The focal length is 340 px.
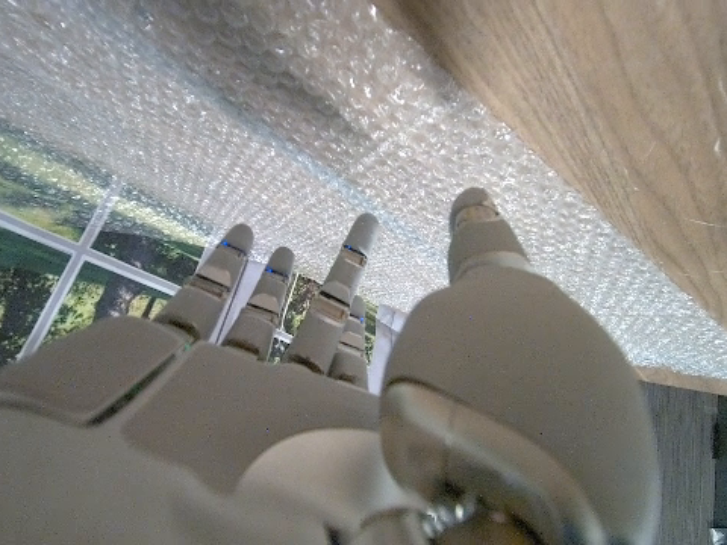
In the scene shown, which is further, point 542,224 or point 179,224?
point 179,224

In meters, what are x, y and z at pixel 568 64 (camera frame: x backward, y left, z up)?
(-0.128, -0.074, 0.070)

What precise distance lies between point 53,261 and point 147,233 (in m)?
0.092

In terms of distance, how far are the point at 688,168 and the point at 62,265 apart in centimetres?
50.3

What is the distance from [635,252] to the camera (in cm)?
23.3

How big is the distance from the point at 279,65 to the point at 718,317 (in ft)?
1.248

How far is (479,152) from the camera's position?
0.590 feet

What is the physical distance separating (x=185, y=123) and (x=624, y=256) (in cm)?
31.2

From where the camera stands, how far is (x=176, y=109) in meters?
0.212

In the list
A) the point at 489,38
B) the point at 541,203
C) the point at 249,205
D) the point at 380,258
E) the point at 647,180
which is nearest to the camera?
the point at 489,38

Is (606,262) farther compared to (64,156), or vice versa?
(64,156)

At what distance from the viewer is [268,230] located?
0.389 meters

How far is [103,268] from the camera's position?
368 millimetres

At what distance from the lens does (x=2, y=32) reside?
0.184m

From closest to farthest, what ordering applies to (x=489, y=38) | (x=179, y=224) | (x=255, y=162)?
1. (x=489, y=38)
2. (x=255, y=162)
3. (x=179, y=224)

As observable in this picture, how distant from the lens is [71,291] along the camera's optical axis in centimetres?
34.9

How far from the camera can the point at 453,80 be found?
0.146 metres

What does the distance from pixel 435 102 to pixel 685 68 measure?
8.5 cm

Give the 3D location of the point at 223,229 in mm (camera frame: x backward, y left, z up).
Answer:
(-432, 183, 51)

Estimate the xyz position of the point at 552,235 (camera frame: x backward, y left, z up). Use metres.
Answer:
(-0.239, -0.129, 0.023)

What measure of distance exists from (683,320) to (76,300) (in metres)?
0.601

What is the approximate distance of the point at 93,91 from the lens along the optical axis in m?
0.214

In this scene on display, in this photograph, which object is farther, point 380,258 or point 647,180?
point 380,258
